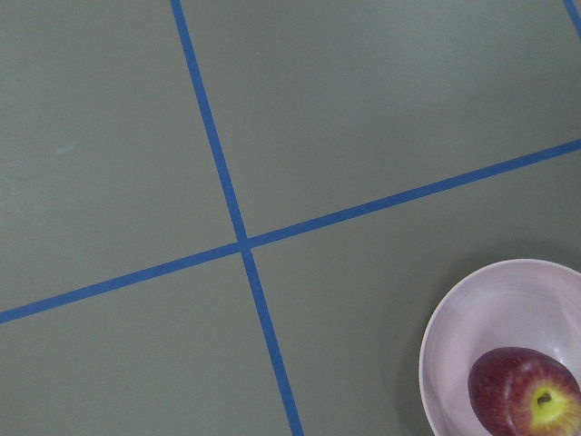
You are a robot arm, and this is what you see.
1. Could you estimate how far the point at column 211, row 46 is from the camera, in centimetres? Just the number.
43.3
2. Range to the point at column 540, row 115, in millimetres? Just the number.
425
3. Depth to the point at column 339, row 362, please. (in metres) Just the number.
0.384
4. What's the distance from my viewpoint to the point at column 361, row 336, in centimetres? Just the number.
38.8
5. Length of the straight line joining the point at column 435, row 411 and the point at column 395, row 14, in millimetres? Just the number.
388
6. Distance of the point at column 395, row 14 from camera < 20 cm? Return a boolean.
False
